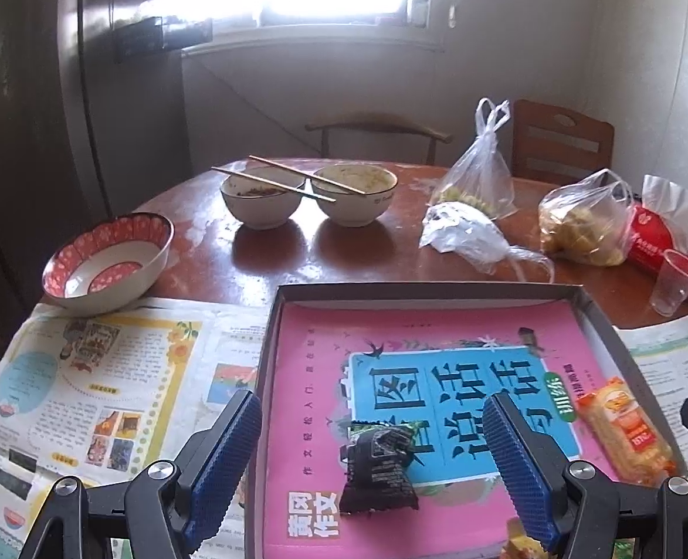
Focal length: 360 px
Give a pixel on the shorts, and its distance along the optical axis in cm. no shorts in this image
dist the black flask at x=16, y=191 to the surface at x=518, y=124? no black flask in view
Where in the image do you see the orange rice-cracker pack, and how far from the camera (in cm)? x=627, y=437, 18.4 centimeters
Tell me the distance from the camera to the grey tray at x=430, y=291. ~32.2 centimeters
When you look at this picture and think about how far things are from the camera, which would you say is nearer, the surface at x=474, y=407 or the red-patterned bowl at x=108, y=264? the surface at x=474, y=407
Give a pixel on the black snack packet, and its distance along the optical axis in cm. x=380, y=466, 18.0 centimeters
